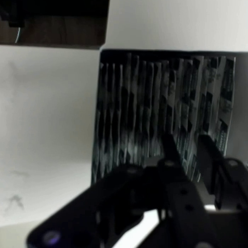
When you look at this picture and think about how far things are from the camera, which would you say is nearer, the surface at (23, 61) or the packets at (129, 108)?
The surface at (23, 61)
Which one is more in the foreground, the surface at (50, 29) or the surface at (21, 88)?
The surface at (21, 88)
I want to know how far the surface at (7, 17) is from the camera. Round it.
14 in
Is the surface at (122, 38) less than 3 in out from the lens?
Nope
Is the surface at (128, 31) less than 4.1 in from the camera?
Nope
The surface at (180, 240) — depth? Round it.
3 in
